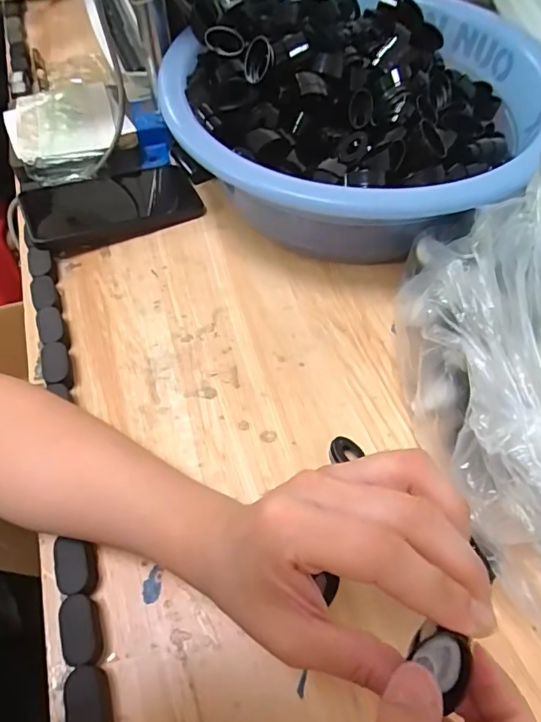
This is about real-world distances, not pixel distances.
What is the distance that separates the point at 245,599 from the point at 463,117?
40.6 centimetres

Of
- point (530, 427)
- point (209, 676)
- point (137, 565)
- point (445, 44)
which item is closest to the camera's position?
point (530, 427)

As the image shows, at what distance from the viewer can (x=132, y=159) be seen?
512 mm

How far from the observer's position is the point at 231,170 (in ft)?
1.175

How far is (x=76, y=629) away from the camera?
269 millimetres

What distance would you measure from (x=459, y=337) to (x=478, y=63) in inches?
16.00

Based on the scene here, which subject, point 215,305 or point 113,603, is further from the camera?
point 215,305

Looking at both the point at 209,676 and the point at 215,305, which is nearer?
the point at 209,676

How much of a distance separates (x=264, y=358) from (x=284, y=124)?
209mm

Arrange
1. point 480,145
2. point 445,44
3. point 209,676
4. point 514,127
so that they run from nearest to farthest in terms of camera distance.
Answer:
point 209,676 → point 480,145 → point 514,127 → point 445,44

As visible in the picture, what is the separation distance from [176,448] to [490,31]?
534 millimetres

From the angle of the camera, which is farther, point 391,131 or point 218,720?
point 391,131

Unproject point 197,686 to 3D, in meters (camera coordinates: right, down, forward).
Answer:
(-0.041, 0.183, 0.268)

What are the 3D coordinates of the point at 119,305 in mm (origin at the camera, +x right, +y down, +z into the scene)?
(-134, -49, 431)

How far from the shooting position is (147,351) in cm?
39.9

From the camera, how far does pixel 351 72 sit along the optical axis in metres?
0.463

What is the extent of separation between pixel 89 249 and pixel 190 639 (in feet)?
1.150

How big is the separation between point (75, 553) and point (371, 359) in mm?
257

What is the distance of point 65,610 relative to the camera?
0.273 m

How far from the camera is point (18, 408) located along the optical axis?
0.293m

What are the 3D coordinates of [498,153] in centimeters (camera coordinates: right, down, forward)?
(17.7, -16.1, 38.2)

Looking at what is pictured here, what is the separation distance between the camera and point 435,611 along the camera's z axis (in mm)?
152

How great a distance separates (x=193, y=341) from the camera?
0.408 meters
